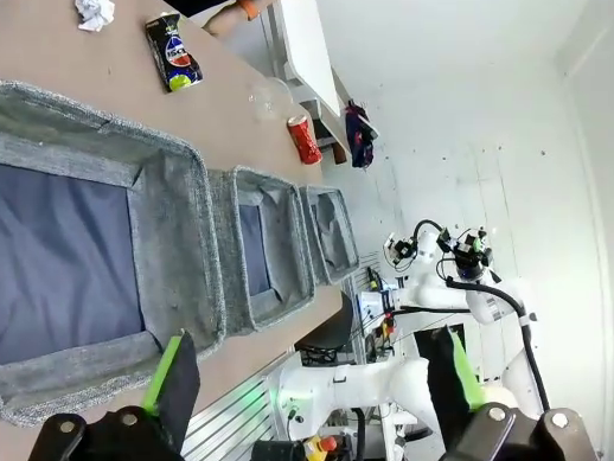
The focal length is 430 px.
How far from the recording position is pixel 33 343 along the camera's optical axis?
296 millimetres

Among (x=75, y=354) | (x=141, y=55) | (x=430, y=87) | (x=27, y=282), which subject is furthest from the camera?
(x=430, y=87)

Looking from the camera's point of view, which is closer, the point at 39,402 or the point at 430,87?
the point at 39,402

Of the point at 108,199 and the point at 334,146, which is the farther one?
the point at 334,146

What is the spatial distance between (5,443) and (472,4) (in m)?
2.996

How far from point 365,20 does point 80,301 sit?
273.0 centimetres

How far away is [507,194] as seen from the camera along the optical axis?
11.465 feet

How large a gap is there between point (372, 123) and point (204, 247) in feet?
12.099

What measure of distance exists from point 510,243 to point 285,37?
3.002 meters

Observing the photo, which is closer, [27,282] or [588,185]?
[27,282]

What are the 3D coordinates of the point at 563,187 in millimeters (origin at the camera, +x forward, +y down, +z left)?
(3319, -373, -2267)

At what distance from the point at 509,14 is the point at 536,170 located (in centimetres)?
144.4

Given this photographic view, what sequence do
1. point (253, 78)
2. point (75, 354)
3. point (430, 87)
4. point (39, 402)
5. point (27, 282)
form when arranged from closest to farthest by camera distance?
point (39, 402) → point (27, 282) → point (75, 354) → point (253, 78) → point (430, 87)

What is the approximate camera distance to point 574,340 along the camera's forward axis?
3285 millimetres

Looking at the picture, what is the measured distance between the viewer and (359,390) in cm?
98.6

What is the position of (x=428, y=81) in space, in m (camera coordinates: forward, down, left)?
(3.716, -1.378, -1.132)

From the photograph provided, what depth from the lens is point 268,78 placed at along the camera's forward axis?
977mm

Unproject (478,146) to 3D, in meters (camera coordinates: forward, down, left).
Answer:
(3.578, -0.745, -1.528)

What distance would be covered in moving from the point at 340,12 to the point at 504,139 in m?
1.929

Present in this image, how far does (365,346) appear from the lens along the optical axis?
218.5 centimetres

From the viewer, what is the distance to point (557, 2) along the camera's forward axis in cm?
228.1

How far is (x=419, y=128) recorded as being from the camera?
377.1 centimetres

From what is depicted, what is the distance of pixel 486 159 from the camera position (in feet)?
11.666
